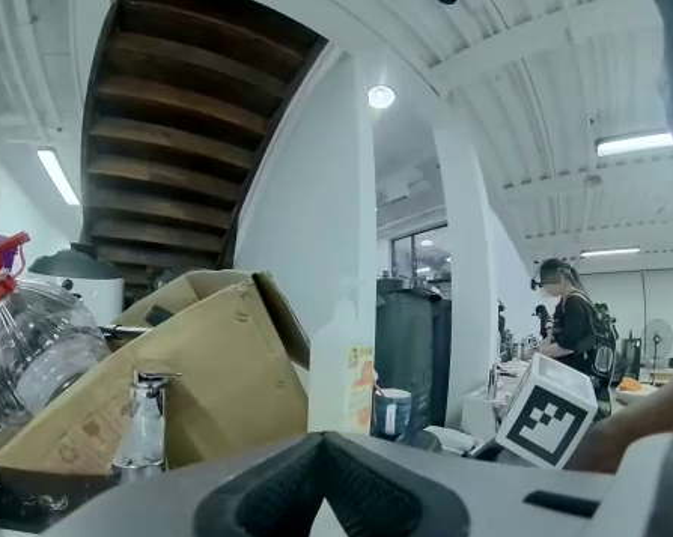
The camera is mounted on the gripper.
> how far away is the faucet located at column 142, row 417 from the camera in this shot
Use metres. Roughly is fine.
0.15 metres
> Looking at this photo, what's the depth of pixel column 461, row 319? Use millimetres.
1258 millimetres
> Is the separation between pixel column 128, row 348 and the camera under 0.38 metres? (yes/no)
Yes
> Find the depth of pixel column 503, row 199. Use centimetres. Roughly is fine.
254 centimetres
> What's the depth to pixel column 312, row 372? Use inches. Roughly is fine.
12 inches
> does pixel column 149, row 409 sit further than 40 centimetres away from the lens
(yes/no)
No
